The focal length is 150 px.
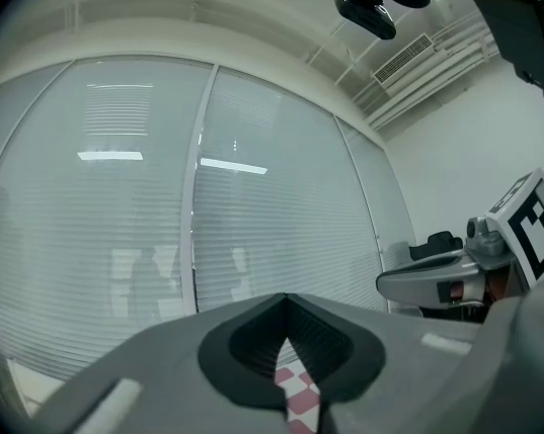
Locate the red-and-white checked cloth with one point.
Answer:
[300,403]

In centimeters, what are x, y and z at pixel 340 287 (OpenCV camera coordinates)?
(32.0, 33.6, 63.7)

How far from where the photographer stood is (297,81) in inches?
44.42

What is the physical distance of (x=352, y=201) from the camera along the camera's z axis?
87.7 centimetres

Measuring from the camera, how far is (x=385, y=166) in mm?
1488

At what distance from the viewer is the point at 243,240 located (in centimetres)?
51.7

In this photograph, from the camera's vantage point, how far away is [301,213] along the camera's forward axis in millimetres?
663

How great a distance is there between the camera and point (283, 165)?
704mm

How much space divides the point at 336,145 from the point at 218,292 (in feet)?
3.853

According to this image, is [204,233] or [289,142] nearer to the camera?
[204,233]

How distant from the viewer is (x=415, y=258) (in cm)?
84.9

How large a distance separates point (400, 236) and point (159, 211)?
169.6cm

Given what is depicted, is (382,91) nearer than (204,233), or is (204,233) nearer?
(204,233)

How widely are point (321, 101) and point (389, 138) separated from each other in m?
1.390

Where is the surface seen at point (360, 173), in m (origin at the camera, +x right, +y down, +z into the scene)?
(0.687, -0.345, 1.061)

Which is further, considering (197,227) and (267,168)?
(267,168)

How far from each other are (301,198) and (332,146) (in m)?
0.606

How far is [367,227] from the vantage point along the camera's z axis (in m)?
0.879
